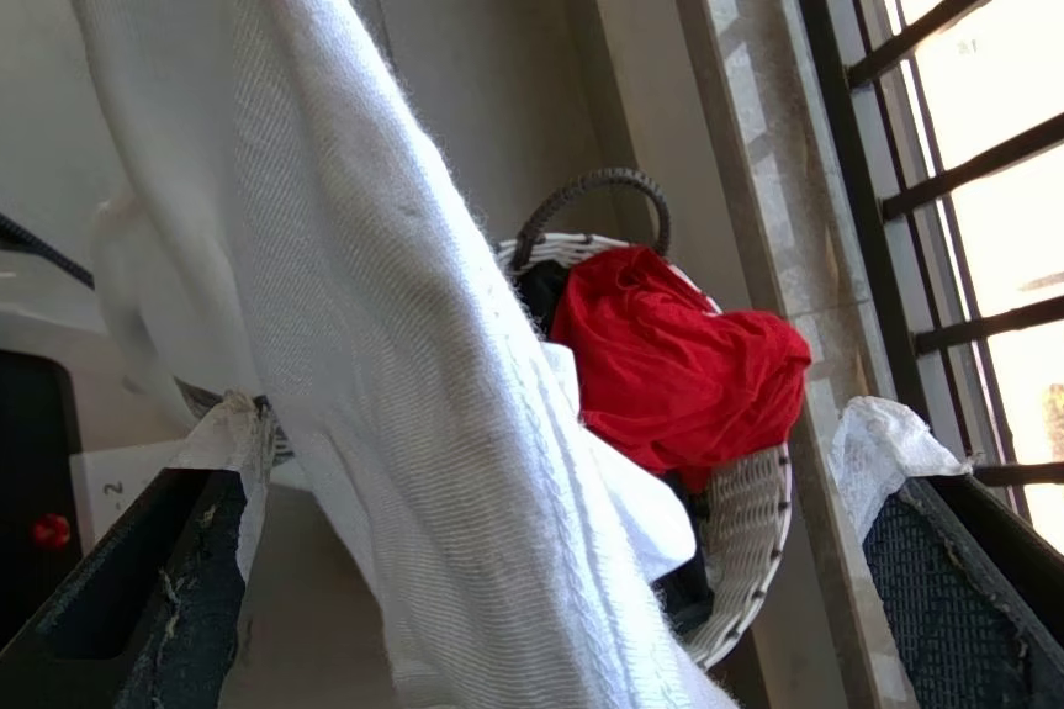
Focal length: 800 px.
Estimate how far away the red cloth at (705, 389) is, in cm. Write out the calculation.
Actual size ~ 22.0 cm
Endpoints: (556, 310), (787, 433)
Size in pixels = sqrt((787 - 556)**2 + (433 - 310)**2) = 262 px
Depth = focal length * actual size / size in pixels = 800 * 22.0 / 262 = 67.2 cm
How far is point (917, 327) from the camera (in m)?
0.73
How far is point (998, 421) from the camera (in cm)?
71.6
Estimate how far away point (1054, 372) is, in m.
0.65
